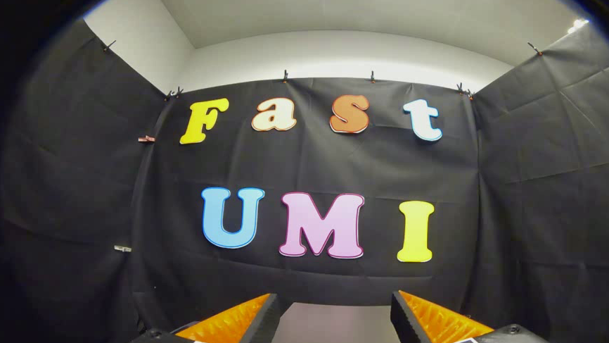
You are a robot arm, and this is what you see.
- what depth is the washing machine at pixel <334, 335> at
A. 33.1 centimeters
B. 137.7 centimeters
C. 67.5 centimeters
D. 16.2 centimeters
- A.
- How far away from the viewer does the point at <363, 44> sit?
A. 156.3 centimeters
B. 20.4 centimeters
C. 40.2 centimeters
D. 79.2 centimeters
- A.
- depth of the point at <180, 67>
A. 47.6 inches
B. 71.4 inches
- B.
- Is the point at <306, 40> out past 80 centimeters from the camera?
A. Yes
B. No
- A.
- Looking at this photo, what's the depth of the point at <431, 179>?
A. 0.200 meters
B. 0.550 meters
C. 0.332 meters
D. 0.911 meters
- D.
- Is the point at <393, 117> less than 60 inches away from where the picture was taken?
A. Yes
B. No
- A.
